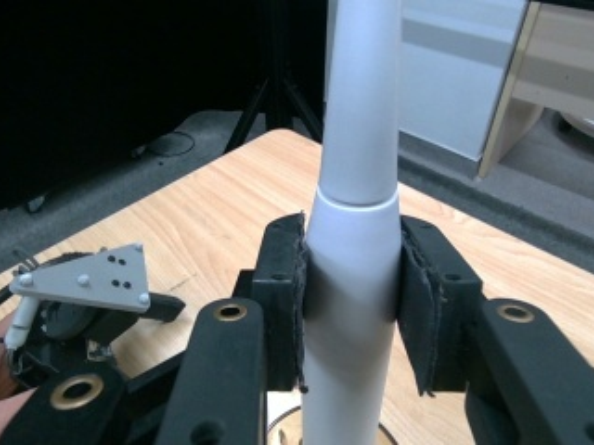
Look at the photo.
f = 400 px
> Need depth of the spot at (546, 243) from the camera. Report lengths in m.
Approximately 1.186 metres
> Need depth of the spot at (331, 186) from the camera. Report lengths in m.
Approximately 0.082 metres
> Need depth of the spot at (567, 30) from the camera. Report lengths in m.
Approximately 1.019 metres
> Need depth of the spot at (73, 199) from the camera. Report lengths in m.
Approximately 1.462 metres
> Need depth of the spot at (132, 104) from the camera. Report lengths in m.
Approximately 1.456 metres
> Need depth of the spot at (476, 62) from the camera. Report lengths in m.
Approximately 1.224 metres
